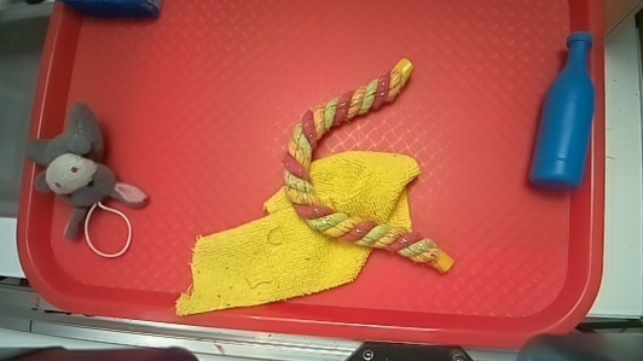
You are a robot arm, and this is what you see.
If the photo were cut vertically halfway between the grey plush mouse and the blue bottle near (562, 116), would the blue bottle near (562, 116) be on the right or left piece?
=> right
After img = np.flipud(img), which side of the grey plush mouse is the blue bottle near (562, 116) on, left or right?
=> right
